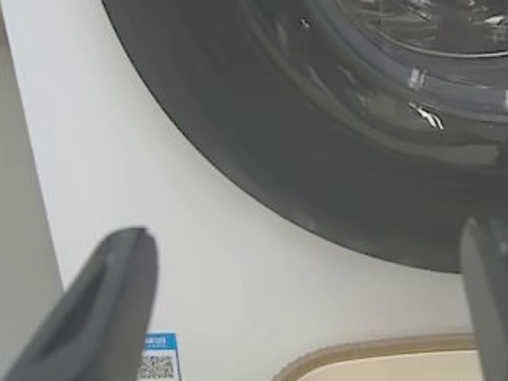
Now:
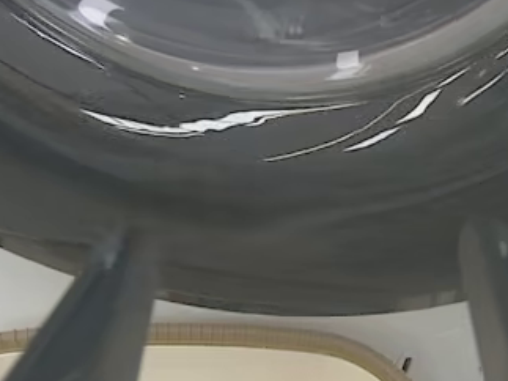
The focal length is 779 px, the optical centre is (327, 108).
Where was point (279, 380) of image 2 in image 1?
out of view
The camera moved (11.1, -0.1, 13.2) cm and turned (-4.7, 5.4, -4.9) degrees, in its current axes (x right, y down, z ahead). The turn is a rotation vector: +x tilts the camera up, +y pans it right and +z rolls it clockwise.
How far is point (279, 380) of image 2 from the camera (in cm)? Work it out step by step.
Same point in image 1: out of view, so can't triangulate
Estimated depth ≈ 44.9 cm
